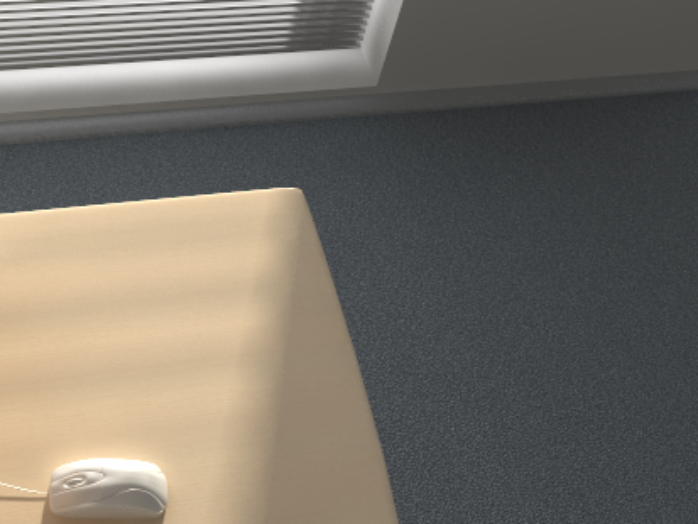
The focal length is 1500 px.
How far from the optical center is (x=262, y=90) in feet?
9.31

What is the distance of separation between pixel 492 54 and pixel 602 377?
0.69 metres

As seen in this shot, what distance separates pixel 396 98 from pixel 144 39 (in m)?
0.52

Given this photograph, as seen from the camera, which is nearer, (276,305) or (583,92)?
(276,305)

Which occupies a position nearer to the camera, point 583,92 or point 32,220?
point 32,220

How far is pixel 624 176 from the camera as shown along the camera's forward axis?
297cm

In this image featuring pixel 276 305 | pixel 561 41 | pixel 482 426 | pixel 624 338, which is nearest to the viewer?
pixel 276 305

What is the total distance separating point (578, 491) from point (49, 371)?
1186 mm

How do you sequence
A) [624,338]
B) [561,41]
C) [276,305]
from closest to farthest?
1. [276,305]
2. [624,338]
3. [561,41]

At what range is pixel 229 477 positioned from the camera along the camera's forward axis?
152 centimetres

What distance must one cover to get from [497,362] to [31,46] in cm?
100

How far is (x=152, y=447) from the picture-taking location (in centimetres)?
153

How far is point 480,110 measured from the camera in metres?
3.00

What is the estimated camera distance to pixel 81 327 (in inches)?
62.9

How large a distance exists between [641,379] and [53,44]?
1.20m

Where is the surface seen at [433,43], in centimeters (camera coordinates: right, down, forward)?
(16, -42, 286)

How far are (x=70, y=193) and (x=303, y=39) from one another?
0.54 metres

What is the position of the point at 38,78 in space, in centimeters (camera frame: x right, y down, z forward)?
(-57, -34, 274)

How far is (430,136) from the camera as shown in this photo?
2.93 m

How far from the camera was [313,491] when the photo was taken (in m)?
1.53

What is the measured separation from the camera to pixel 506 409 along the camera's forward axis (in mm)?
2561

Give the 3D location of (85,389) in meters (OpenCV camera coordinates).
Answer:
(-0.27, 0.13, 1.55)

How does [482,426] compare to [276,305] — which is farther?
[482,426]
